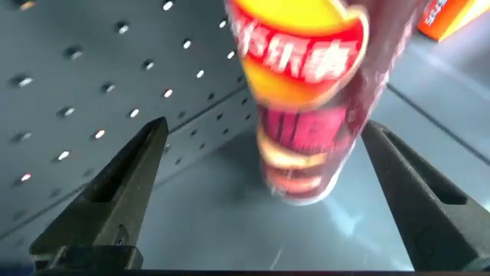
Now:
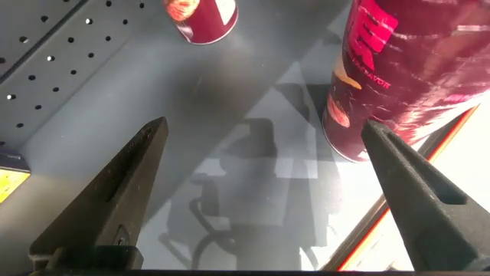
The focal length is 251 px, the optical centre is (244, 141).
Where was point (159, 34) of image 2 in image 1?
[238, 173]
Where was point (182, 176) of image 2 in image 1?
out of view
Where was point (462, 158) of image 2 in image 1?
out of view
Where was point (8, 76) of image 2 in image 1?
[48, 215]
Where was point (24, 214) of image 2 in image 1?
out of view
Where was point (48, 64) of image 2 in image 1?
hidden
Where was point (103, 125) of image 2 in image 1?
out of view
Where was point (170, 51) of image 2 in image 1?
[248, 203]
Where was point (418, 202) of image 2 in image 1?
on the gripper
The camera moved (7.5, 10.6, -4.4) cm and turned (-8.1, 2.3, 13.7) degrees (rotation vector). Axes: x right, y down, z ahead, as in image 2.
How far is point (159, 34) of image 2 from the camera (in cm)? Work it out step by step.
Match in image 1: (238, 173)
Lens distortion: small
Corrected for the turn = (238, 173) rotated by (8.1, -2.3, -13.7) degrees = (232, 139)
Parallax in y = 139 − 34 = 105 px
Pixels from centre = 139 − 141 = -2 px
Depth = (focal length × move down − pixels from centre × move ahead) ÷ parallax = (251 × 10.6 − (-2) × (-4.4)) ÷ 105 = (2660.6 − 8.8) ÷ 105 = 2651.8 ÷ 105 = 25.3 cm
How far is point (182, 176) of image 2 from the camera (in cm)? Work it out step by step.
Match in image 1: out of view, so can't triangulate
Depth by eye ≈ 19.7 cm
